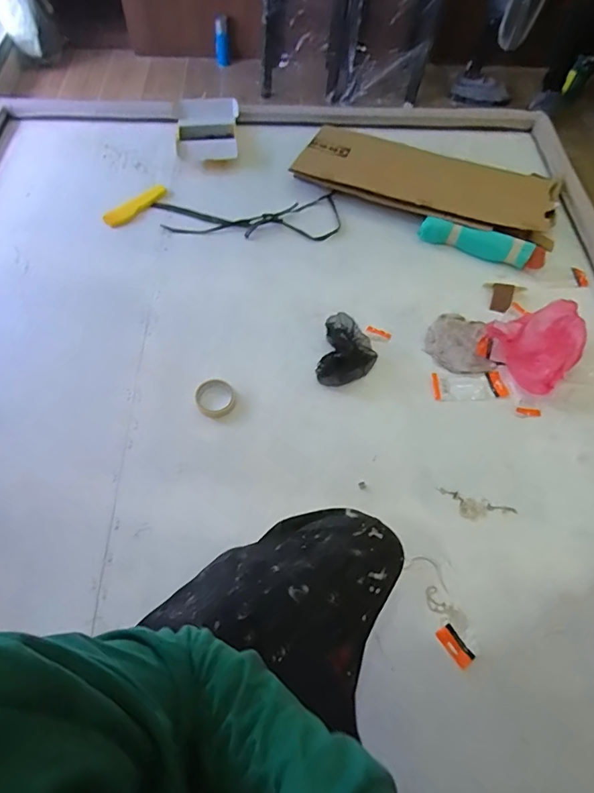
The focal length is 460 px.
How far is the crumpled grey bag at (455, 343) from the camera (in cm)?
113.4
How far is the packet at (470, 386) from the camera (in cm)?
108.3
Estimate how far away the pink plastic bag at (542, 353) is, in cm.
108.0
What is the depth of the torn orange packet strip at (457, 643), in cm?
82.4
